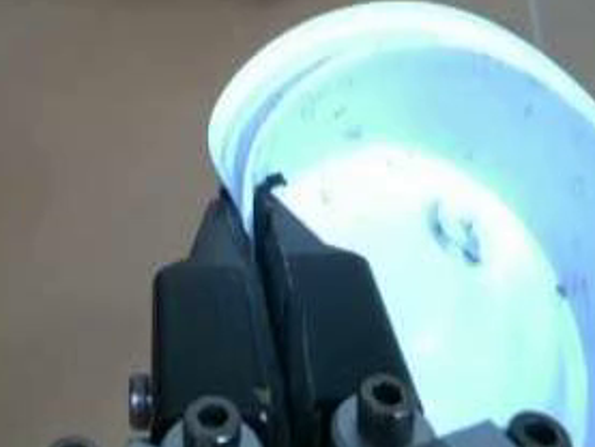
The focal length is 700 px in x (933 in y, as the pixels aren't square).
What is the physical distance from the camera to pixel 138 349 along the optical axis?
326 mm

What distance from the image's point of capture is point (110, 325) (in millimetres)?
332

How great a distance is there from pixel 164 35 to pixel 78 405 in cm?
22.0

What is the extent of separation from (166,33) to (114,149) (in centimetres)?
9.2

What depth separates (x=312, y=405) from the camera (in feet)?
0.322

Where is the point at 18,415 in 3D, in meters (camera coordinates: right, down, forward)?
(-0.127, 0.066, 0.301)

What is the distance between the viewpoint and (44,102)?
1.370ft

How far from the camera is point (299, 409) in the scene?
10.0cm

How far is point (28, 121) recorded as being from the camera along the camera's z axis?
16.08 inches

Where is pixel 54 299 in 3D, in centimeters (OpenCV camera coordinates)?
(-12.3, 2.9, 33.7)

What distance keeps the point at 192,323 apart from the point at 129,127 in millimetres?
322

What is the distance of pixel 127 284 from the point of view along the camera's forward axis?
0.347 m

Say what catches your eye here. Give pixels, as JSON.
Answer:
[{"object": "white round disc", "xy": [525, 293]}]

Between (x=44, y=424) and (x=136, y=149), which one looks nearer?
(x=44, y=424)

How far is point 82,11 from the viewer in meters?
0.471

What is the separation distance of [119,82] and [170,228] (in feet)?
0.345
